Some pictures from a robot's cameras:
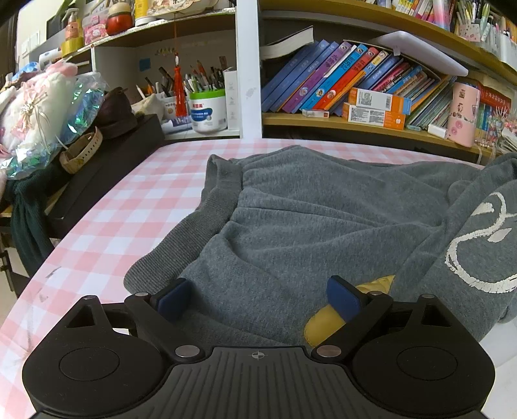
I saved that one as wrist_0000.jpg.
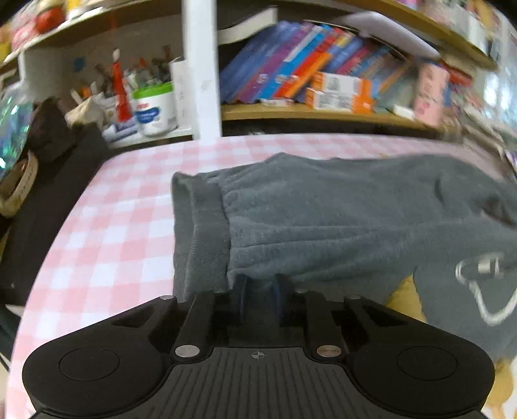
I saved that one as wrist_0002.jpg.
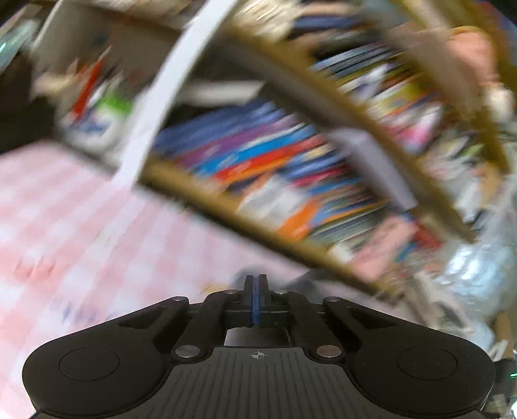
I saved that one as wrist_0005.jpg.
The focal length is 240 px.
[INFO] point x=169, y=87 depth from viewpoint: 30.4 cm
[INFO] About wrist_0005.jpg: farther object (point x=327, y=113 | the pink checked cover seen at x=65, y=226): point x=327, y=113
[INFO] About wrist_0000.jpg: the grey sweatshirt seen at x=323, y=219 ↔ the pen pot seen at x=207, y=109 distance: 43.4 cm
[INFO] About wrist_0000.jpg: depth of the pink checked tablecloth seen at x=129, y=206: 26.6 cm
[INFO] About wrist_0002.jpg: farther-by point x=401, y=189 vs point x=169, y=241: 4.5 cm
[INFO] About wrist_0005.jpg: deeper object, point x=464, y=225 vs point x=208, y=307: point x=464, y=225
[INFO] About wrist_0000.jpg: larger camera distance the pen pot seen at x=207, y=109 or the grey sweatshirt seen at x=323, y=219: the pen pot
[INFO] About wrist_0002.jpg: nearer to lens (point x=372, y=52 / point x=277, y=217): point x=277, y=217
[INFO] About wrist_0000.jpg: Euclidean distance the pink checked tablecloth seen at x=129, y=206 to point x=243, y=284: 20.1 cm
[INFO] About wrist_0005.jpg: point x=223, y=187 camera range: 45.0 cm
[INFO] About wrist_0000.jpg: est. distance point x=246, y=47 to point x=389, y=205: 37.7 cm
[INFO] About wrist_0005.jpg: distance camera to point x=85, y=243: 20.8 cm
